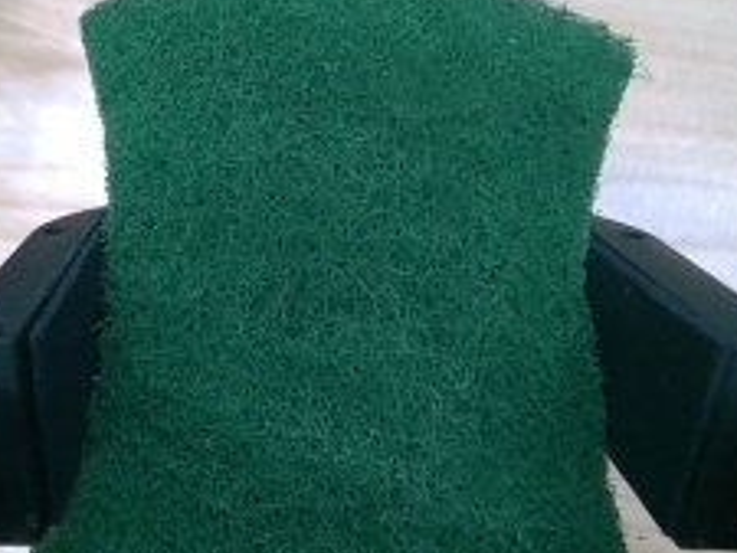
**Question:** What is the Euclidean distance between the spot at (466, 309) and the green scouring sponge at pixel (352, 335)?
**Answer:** 13 mm

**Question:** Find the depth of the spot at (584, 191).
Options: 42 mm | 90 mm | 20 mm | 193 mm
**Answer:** 90 mm

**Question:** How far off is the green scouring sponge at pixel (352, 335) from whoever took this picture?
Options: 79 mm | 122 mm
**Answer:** 79 mm

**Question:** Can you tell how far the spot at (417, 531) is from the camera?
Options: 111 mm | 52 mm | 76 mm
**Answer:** 76 mm

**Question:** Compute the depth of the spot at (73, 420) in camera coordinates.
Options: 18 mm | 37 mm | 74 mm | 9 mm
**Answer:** 74 mm

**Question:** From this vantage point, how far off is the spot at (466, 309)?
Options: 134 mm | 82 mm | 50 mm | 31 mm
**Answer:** 82 mm

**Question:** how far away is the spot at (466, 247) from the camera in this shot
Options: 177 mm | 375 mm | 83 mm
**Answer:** 83 mm

